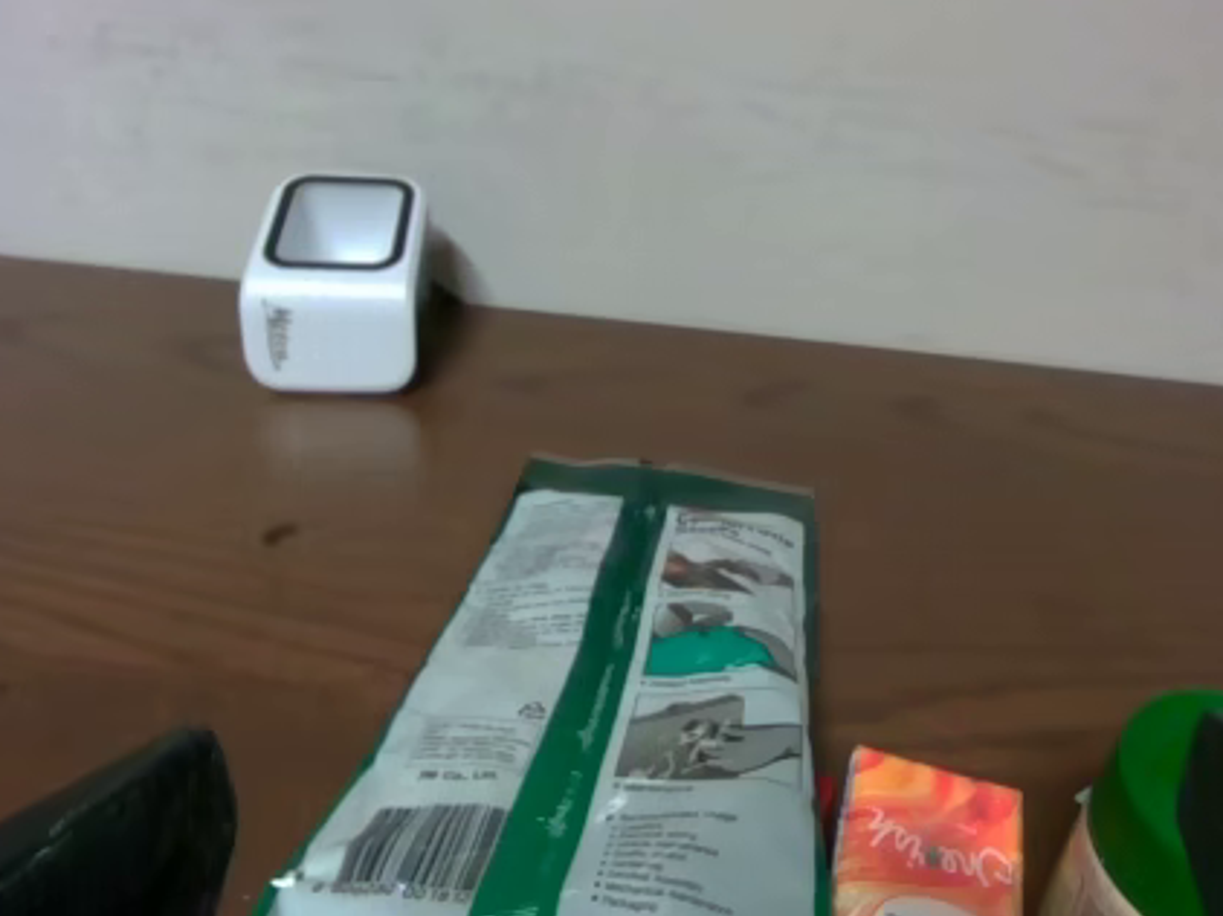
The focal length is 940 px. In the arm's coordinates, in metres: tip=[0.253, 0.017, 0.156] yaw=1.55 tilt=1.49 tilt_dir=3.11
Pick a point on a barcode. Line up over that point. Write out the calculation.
Barcode: pixel (415, 847)
Spot straight below the gripper: below the image
Error right in the image ≈ -0.062 m
Error up in the image ≈ 0.092 m
Image right, in the arm's axes = (cos(yaw), sin(yaw)) = (cos(1.55), sin(1.55)) = (0.021, 1.000)
Image up, in the arm's axes = (-sin(yaw), cos(yaw)) = (-1.000, 0.021)
Move = error right × image right + error up × image up = -0.062 × (0.021, 1.000) + 0.092 × (-1.000, 0.021) = (-0.093, -0.060) m
Goal = tip + move = (0.253, 0.017) + (-0.093, -0.060) = (0.160, -0.043) m
Length of the move = √((-0.093)² + (-0.060)²) = 0.111 m
Lined up before the move (within 0.02 m)? 0.111 ≥ 0.02, so no
